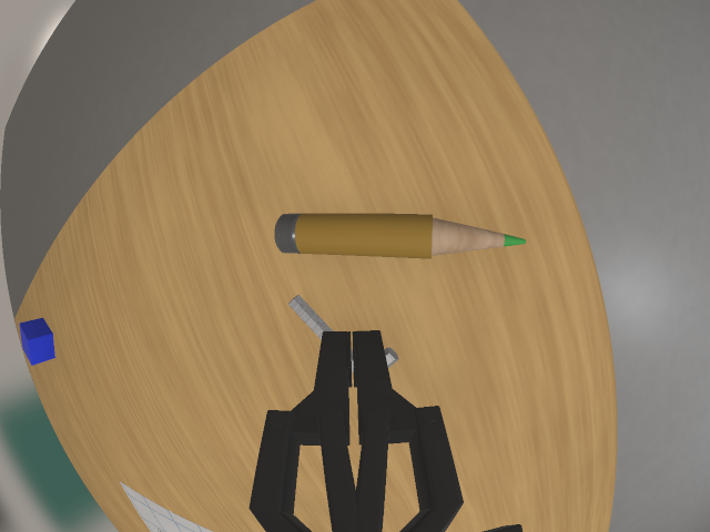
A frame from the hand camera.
Say the depth of the spot at <616, 357>. Measure in inches. Reply in plain English.

The camera is 29.2 inches from the spot at <616, 357>.

So how far away from us is the marker seen at <382, 235> in this picture (inches)? Reply in plain English.

3.8 inches from the camera.

depth from camera for the spot at <155, 144>
Measure in inches. Reply in plain English.

I'd estimate 5.5 inches.

Depth difference? the spot at <51, 242> vs. the cube seen at <37, 340>. Measure in inches. Reply in plain English.

My estimate is 52.4 inches.

Give me the direct distance from the cube seen at <37, 340> to the marker seen at <382, 235>. Measure in inches. Reply in plain English.

Estimated: 13.9 inches.

Tell me how far into the scene the spot at <132, 63> sits, measured from the camera. Measure in inches. Reply in plain English.

Roughly 45.4 inches.

I'd like the distance from the camera to the spot at <245, 129>. Measure in inches. Reply in plain English.

Maybe 4.8 inches.

If you stretched a string from the spot at <51, 242> straight to the spot at <132, 63>, how long would it be (inches)? Reply in plain English.

About 57.9 inches, straight-line.

